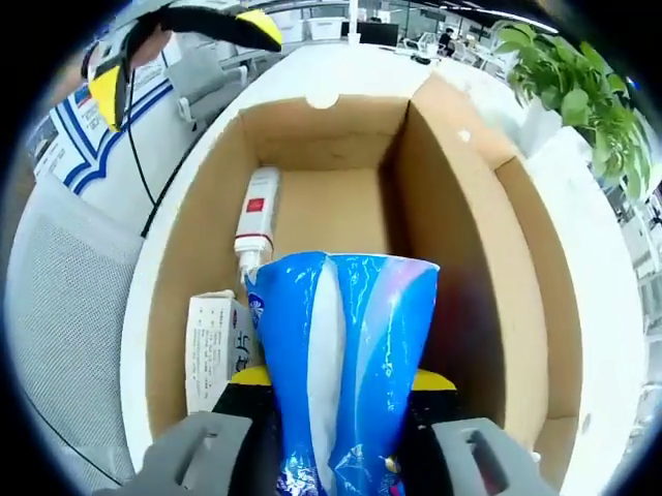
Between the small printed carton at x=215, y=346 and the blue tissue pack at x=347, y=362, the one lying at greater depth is the small printed carton.
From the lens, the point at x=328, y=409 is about 6 centimeters away.
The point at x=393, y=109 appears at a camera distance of 15 centimeters.
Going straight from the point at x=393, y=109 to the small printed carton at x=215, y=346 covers 22 centimeters.
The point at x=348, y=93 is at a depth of 14 centimeters.
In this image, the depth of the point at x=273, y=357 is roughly 8 centimeters.
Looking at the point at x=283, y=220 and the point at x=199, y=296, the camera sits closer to the point at x=199, y=296.
